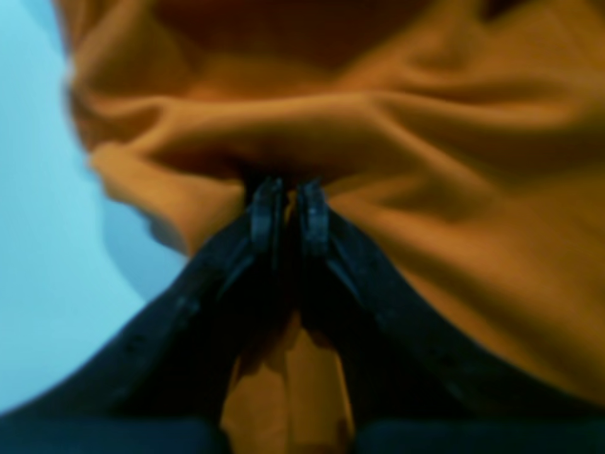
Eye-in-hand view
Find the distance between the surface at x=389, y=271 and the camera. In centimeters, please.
Approximately 7.7 cm
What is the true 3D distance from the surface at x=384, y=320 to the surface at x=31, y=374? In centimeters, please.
Approximately 13.1 cm
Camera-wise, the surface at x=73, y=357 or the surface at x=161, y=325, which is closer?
The surface at x=161, y=325
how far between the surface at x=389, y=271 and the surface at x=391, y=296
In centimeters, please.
Approximately 0.8 cm
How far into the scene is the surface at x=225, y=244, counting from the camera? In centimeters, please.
Approximately 8.6 cm
